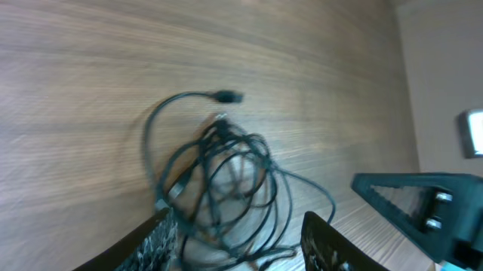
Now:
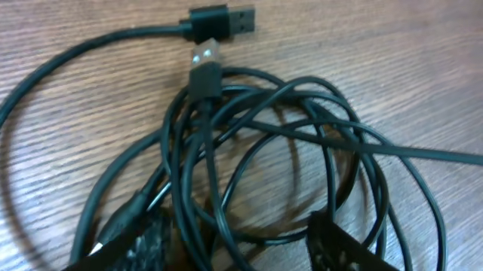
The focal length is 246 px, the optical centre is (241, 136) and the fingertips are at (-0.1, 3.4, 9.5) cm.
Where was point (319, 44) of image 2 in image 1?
[262, 118]
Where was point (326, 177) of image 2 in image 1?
[253, 177]
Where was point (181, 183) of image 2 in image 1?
[206, 163]
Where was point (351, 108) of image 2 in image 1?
[269, 151]
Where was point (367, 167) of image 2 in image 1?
[270, 177]
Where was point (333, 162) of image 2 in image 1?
[257, 171]
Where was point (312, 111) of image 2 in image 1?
[252, 148]
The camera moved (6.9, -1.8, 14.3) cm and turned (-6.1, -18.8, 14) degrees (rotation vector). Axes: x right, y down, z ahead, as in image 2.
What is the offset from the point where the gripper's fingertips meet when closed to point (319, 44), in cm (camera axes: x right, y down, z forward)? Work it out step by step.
Same point in image 1: (262, 118)
Lens distortion: small, but the point shifts too little to triangulate reliably
Estimated depth ≈ 14.2 cm
Right of the camera = (x - centre x) × depth / focal length = (319 - 241) × 14.2 / 246 = 4.5 cm
Down from the camera = (y - centre y) × depth / focal length = (44 - 136) × 14.2 / 246 = -5.3 cm
Offset = (right, down, depth) - fingertips = (4.5, -5.3, 14.2) - (-0.1, 3.4, 9.5) = (4.6, -8.7, 4.7) cm
Is that point where the fingertips would close? no
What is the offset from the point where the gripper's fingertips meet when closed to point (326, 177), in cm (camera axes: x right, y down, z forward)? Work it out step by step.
Same point in image 1: (253, 177)
Lens distortion: small
Without the rotation = (253, 177) rotated by (6.1, 18.8, -14) degrees = (344, 138)
Parallax in y = 138 - 177 = -39 px
Pixels from centre = 138 - 136 = 2 px
Depth = (focal length × move down - pixels from centre × move ahead) / parallax = (246 × (-1.8) - 2 × 14.3) / (-39) = (-442.8 - 28.6) / (-39) = -471.4 / (-39) = 12.1 cm
Right of the camera = (x - centre x) × depth / focal length = (326 - 241) × 12.1 / 246 = 4.2 cm
Down from the camera = (y - centre y) × depth / focal length = (177 - 136) × 12.1 / 246 = 2.0 cm
Offset = (right, down, depth) - fingertips = (4.2, 2.0, 12.1) - (-0.1, 3.4, 9.5) = (4.3, -1.4, 2.6) cm
Is that point where the fingertips would close? no
